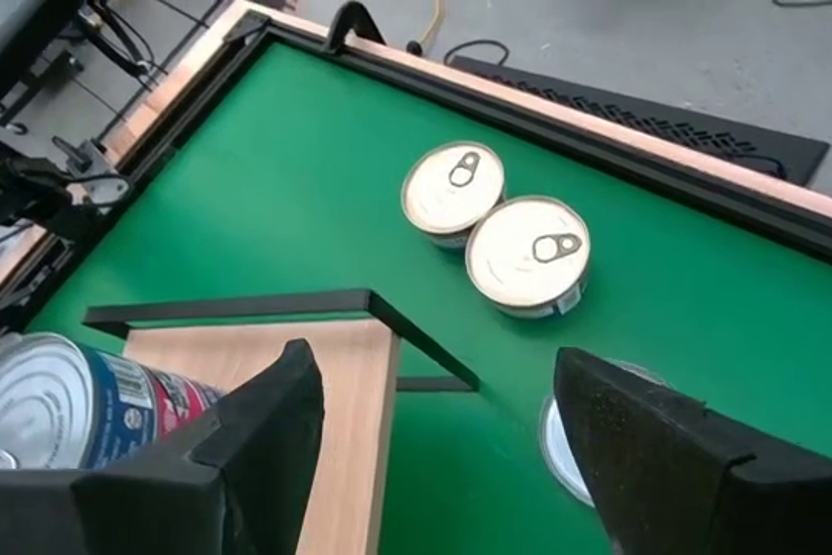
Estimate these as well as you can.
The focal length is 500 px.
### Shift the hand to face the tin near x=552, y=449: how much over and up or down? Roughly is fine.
right by 8 cm, then down by 15 cm

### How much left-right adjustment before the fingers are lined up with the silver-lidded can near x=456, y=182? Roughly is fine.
right by 4 cm

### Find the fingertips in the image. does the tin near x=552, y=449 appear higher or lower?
lower

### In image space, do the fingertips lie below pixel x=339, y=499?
no

